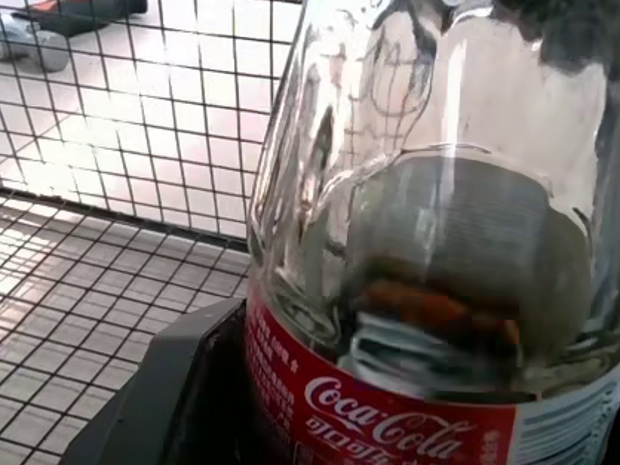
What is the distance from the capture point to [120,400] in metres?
0.067

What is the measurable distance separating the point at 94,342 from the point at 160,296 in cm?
2.9

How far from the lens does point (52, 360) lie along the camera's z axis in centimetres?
18.6

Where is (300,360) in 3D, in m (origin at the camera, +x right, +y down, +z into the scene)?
(-0.001, 0.014, 0.061)

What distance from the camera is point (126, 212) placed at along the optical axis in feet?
0.857

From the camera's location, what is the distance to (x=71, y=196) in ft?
0.883

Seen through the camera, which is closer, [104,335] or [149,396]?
[149,396]

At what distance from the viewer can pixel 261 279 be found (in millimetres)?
66

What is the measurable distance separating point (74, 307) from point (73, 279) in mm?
18

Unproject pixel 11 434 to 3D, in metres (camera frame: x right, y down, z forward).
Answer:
(-0.081, 0.055, 0.161)

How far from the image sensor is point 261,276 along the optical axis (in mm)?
66

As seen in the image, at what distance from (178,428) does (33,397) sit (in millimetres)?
131

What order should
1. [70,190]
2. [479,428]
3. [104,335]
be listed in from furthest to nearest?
1. [70,190]
2. [104,335]
3. [479,428]

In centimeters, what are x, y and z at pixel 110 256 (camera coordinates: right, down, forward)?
(-7.8, 1.0, 23.5)

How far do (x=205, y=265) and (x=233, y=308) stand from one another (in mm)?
151

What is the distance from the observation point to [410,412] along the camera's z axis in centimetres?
5.6

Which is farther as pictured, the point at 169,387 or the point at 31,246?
the point at 31,246

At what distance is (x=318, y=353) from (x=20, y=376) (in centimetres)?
15.2

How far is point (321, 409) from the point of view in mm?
60

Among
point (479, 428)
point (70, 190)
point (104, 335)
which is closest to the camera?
point (479, 428)

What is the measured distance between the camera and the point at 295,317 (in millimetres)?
62

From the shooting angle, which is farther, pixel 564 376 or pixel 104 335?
pixel 104 335

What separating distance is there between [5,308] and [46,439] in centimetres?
6.7
